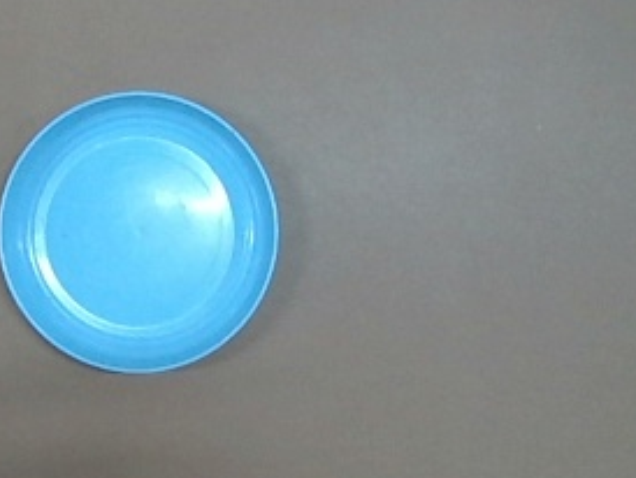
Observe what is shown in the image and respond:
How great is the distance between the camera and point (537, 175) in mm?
672

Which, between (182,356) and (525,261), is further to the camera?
(525,261)

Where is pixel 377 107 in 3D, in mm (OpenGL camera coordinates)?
(41, 94, -659)

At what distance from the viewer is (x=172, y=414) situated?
2.102 ft

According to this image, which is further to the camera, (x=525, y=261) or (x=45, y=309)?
(x=525, y=261)

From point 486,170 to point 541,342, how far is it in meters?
0.128

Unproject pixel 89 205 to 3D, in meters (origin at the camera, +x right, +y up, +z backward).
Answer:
(-0.163, 0.024, -0.628)

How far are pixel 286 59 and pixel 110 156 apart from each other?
0.145m

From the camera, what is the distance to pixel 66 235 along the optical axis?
2.053 ft

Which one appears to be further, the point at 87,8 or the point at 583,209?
the point at 583,209

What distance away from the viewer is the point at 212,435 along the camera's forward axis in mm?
644

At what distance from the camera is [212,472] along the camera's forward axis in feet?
2.112

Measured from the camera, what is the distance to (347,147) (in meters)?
0.656

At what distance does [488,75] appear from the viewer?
0.669 m

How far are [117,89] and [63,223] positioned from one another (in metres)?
0.105

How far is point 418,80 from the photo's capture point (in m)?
0.663

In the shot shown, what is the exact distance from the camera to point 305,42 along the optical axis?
653mm

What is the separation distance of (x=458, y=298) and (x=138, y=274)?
0.229m

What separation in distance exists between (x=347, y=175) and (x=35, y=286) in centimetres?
23.6

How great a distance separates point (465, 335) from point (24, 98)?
14.19 inches

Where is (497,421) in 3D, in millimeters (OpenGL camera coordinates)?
(125, -129, -668)
